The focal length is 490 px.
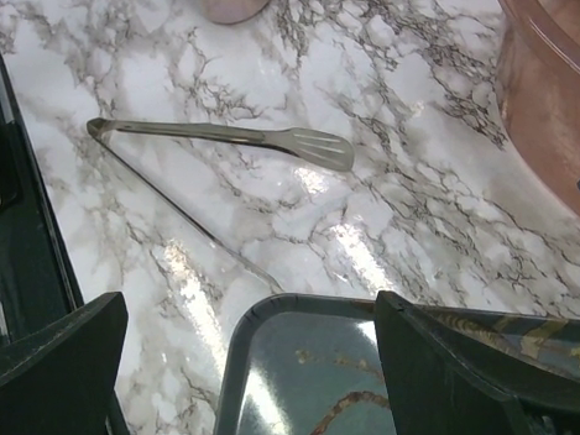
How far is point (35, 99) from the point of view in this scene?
1.796 feet

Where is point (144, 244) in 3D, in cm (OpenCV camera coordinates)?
(-13.4, 2.5, 44.1)

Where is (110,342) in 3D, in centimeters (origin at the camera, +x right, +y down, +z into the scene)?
(-4.9, 3.5, 13.0)

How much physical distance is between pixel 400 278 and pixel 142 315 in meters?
0.219

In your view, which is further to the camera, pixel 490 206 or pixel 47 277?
pixel 47 277

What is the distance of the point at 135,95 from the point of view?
0.514 metres

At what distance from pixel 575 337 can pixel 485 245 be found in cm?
8.7

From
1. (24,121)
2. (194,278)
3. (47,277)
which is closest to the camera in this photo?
(194,278)

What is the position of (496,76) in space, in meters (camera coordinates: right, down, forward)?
(0.170, -0.117, 0.412)

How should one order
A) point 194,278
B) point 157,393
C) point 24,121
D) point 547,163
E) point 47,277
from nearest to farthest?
point 547,163, point 157,393, point 194,278, point 47,277, point 24,121

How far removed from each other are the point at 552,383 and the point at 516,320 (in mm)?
282

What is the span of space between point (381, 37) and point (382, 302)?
389 millimetres

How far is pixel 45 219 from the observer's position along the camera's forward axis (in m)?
0.482

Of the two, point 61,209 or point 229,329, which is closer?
point 229,329

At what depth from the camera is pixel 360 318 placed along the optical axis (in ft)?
1.204

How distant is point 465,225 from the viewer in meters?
0.383

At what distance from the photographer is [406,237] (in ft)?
1.278

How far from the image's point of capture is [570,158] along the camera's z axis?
1.023 feet

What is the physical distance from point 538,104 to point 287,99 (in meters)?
0.224

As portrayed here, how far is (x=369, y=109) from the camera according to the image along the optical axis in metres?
0.443

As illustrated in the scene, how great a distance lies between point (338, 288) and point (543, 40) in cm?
21.7

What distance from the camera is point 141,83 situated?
51.8 centimetres
